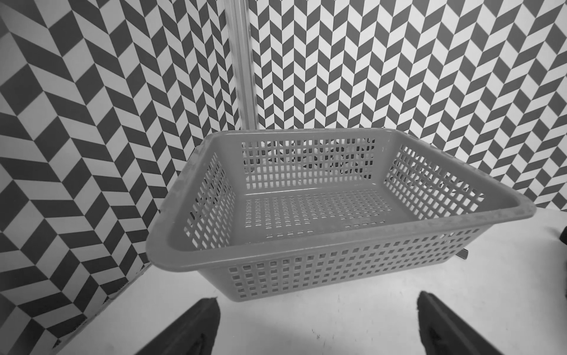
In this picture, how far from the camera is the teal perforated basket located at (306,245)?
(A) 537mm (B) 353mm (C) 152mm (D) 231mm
C
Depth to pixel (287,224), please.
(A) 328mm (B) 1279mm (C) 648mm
A
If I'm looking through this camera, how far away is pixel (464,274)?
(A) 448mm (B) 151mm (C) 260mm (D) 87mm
C
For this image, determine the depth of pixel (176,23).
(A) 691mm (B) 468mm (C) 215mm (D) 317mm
D
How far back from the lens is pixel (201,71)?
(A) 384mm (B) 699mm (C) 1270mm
A
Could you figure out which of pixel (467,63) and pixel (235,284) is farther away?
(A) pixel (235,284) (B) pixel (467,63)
B
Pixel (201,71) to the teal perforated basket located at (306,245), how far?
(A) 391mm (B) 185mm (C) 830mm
A
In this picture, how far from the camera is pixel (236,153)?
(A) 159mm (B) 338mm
B
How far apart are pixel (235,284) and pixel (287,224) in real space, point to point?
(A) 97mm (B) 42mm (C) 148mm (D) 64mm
C
